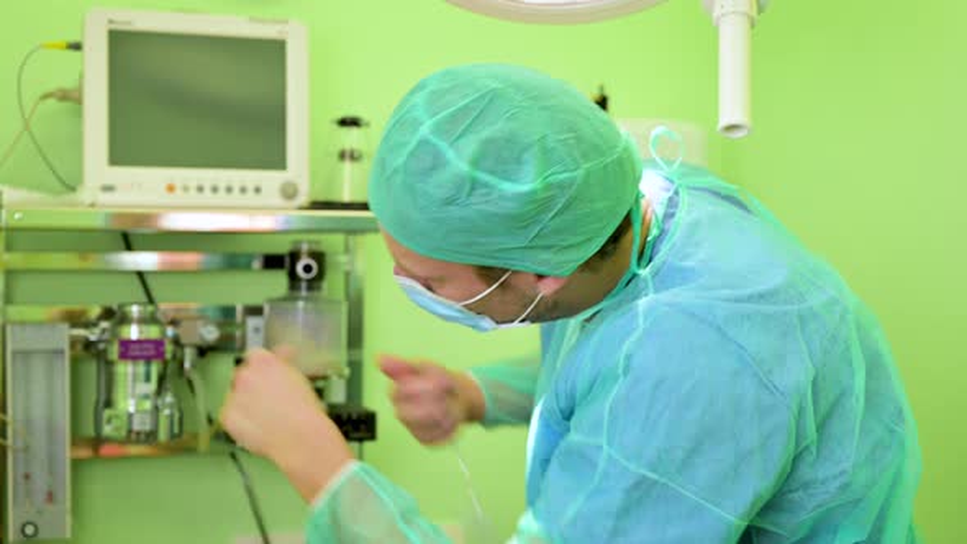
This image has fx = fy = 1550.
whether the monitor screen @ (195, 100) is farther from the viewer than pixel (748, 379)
Yes
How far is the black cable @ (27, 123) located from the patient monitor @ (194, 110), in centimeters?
Roughly 26.6cm
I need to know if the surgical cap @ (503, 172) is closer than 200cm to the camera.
Yes
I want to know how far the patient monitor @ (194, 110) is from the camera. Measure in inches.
Roughly 81.1in
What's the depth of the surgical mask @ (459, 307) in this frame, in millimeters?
Roughly 1534mm
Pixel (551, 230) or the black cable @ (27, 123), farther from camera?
The black cable @ (27, 123)
